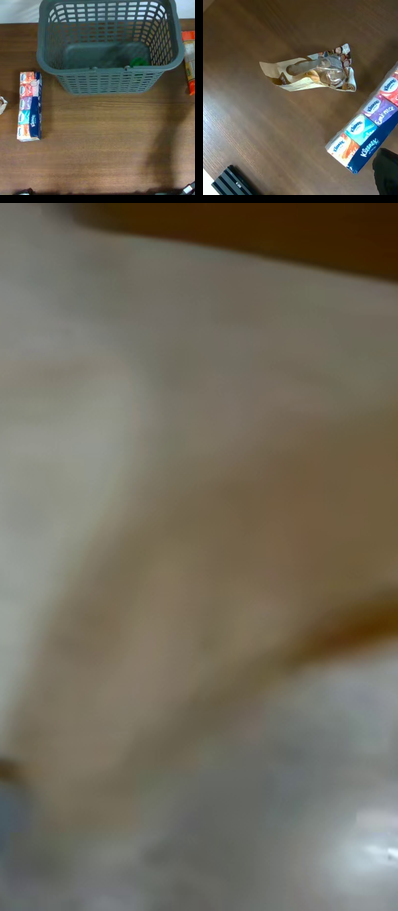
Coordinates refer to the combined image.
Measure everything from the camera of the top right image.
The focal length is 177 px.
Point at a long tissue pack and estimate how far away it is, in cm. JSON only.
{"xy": [383, 119], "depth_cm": 35.0}
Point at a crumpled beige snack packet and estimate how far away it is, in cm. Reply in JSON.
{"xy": [315, 76], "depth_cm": 38.3}
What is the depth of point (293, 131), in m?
0.430
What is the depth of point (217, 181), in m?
0.422
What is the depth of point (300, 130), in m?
0.428
